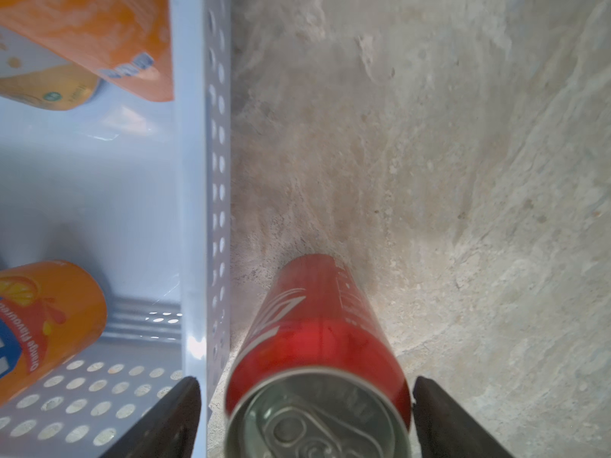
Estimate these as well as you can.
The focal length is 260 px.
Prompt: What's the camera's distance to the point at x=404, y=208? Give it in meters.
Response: Depth: 0.173 meters.

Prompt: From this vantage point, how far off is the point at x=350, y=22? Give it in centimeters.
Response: Depth: 15.9 centimeters.

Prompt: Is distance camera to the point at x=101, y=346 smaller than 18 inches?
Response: yep

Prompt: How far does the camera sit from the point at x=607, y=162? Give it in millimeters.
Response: The point at x=607, y=162 sits about 164 millimeters away.

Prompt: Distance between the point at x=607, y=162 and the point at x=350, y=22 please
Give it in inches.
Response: I'd say 7.0 inches.

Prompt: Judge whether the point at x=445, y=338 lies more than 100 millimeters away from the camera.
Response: yep

